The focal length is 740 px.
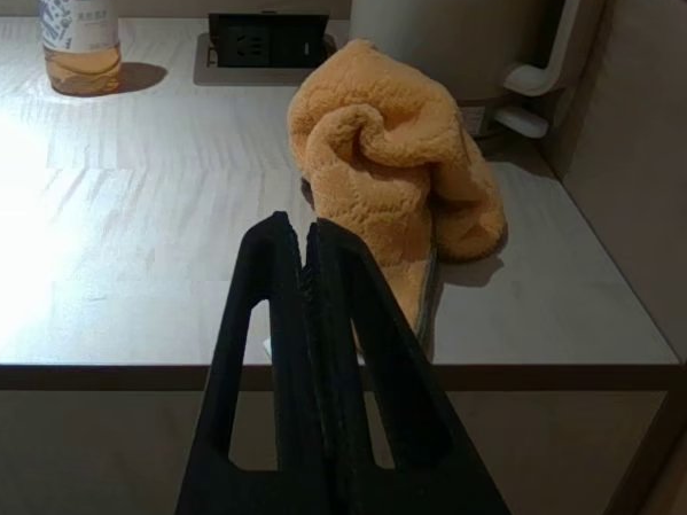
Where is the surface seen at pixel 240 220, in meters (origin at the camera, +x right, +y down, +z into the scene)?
(-0.070, -0.024, 0.486)

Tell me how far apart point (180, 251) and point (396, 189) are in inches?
5.49

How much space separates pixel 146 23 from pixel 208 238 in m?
0.394

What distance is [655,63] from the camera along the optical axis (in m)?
0.439

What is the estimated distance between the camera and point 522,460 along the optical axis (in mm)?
456

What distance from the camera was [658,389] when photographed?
43.5 centimetres

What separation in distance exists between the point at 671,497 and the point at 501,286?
166 millimetres

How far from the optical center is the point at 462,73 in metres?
0.532

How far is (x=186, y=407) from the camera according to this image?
1.278 feet

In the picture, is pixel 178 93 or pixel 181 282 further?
pixel 178 93

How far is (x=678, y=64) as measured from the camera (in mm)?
419

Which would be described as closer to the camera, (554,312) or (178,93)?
(554,312)

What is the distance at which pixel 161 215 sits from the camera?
1.584 ft

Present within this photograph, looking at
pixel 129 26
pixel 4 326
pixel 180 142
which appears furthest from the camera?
pixel 129 26

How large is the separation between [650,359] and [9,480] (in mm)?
367

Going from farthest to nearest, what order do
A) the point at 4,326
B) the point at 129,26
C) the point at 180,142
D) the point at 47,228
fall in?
the point at 129,26, the point at 180,142, the point at 47,228, the point at 4,326

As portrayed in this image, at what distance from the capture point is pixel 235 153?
557mm

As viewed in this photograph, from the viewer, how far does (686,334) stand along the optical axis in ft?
1.386

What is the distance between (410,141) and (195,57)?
0.360 meters

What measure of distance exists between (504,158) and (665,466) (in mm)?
236

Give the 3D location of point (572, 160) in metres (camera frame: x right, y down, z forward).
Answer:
(0.154, -0.067, 0.535)

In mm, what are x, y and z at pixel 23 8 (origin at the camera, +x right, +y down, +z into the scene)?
(-341, -265, 755)

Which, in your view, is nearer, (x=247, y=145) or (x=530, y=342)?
(x=530, y=342)
